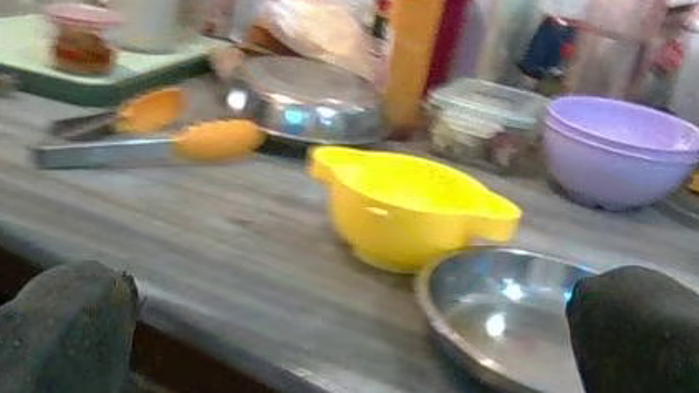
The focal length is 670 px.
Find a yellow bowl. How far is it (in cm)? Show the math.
Pixel: (403, 209)
Edge pixels: (330, 204), (517, 226)
Size in pixels = √((517 − 330)² + (226 − 204)²) = 188 px
Real size ≈ 12.2 cm
Depth = focal length × real size ÷ size in pixels = 670 × 12.2 ÷ 188 = 43.5 cm
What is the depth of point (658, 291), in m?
0.088
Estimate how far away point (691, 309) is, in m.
0.081
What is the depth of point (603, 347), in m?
0.093
